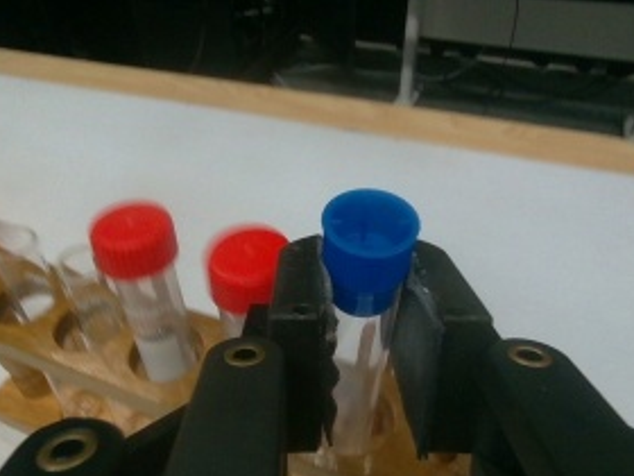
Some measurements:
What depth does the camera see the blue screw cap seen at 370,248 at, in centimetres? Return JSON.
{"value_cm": 8.0}
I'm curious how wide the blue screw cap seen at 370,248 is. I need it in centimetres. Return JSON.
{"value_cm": 1.5}
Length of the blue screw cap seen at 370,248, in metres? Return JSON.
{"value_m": 0.022}
